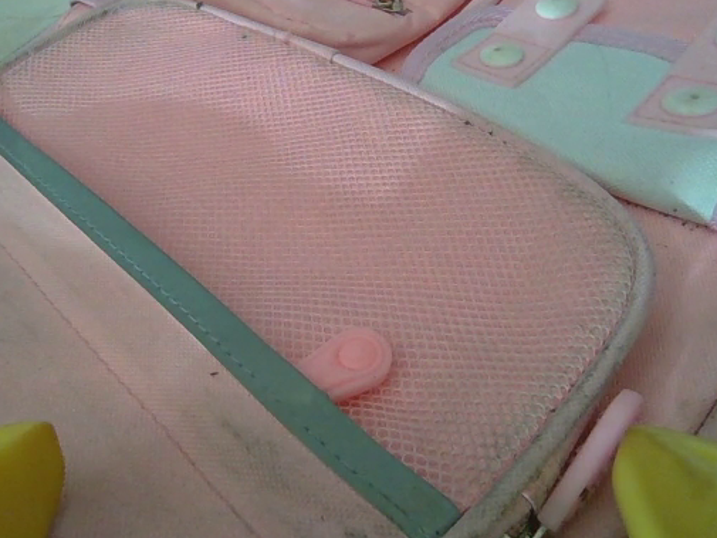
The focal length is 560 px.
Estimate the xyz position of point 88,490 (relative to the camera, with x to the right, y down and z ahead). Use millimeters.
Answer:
(-49, 40, 99)

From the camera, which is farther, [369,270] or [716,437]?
[369,270]

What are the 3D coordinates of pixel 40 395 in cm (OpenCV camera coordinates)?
(-6.6, 2.6, 11.3)

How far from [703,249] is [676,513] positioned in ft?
0.240

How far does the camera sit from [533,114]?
16.0 centimetres

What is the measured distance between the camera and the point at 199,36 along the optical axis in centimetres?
19.5

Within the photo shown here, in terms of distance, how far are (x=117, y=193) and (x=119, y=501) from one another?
87mm

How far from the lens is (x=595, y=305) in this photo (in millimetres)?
117

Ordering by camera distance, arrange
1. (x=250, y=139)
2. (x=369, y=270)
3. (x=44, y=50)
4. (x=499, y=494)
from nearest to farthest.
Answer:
(x=499, y=494) → (x=369, y=270) → (x=250, y=139) → (x=44, y=50)

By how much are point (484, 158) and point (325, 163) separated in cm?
4.2

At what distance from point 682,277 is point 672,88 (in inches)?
2.41

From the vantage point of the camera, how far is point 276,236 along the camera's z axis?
139 millimetres

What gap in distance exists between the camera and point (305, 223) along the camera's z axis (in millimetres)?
140

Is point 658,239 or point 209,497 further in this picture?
point 658,239

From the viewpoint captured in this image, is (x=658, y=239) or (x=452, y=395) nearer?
(x=452, y=395)

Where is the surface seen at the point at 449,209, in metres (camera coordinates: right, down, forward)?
(0.022, -0.015, 0.137)

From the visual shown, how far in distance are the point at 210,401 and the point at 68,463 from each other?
29mm

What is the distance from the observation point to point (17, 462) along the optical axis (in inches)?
3.19

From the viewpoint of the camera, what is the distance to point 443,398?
109 mm

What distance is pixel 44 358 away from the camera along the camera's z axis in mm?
119

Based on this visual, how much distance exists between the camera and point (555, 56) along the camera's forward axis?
175 millimetres

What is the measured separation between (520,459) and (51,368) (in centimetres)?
9.7

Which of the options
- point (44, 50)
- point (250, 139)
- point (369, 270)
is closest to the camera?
point (369, 270)
